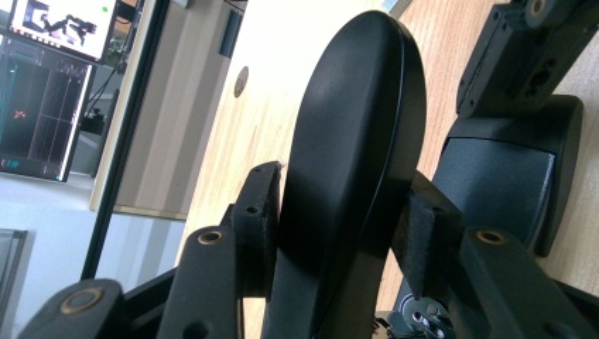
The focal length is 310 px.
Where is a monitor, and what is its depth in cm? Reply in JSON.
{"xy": [44, 76], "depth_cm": 144.1}
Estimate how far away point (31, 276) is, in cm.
114.7
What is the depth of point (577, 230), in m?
0.11
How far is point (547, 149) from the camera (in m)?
0.12
